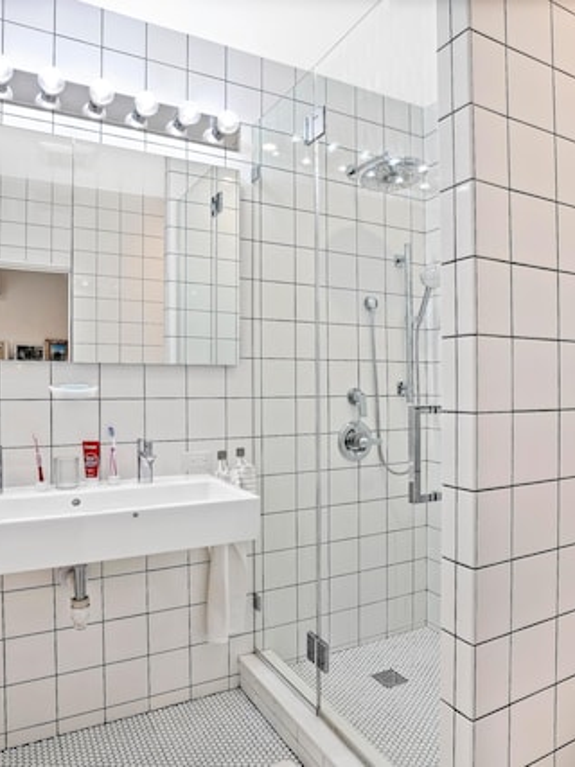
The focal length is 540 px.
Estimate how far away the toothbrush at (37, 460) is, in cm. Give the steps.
Edges: (35, 435), (41, 484)
Physical size across the line of sight ≈ 16.2 cm
Apparent size = √((41 - 35)² + (484 - 435)²) = 49 px
Distance = focal length × physical size / apparent size = 540 × 16.2 / 49 = 178.5 cm
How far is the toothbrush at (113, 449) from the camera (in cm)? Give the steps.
Edges: (110, 426), (113, 479)
Physical size across the line of sight ≈ 18.7 cm
Apparent size = √((113 - 110)² + (479 - 426)²) = 53 px
Distance = focal length × physical size / apparent size = 540 × 18.7 / 53 = 190.5 cm
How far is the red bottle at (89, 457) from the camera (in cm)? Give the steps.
Edges: (91, 440), (91, 479)
Physical size across the line of sight ≈ 13.2 cm
Apparent size = 479 - 440 = 39 px
Distance = focal length × physical size / apparent size = 540 × 13.2 / 39 = 182.8 cm
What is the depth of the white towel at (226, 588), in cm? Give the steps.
Edges: (229, 544), (226, 643)
Physical size across the line of sight ≈ 36.2 cm
Apparent size = √((229 - 226)² + (643 - 544)²) = 99 px
Distance = focal length × physical size / apparent size = 540 × 36.2 / 99 = 197.5 cm
